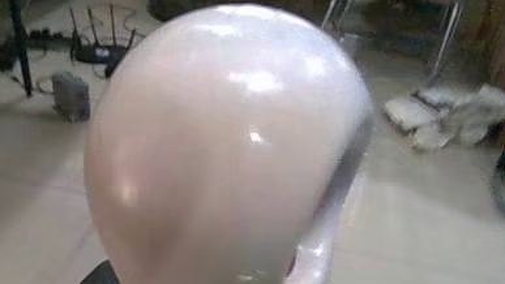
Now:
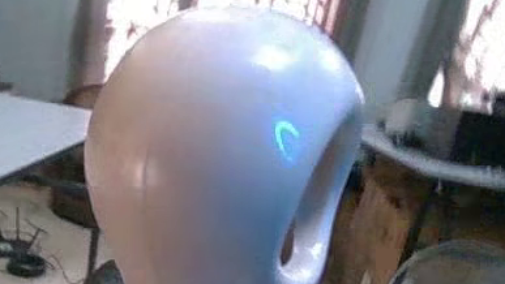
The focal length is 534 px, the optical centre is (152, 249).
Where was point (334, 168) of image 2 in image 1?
on the gripper
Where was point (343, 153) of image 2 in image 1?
on the gripper
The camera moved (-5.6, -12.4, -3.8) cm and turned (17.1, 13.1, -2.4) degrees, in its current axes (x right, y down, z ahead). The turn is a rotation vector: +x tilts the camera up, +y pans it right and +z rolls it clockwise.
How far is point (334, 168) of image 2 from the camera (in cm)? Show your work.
Same point in image 1: it moves with the camera, so can't triangulate
Depth ≈ 6.4 cm
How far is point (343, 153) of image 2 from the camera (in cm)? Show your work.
Same point in image 1: it moves with the camera, so can't triangulate
Depth ≈ 6.4 cm
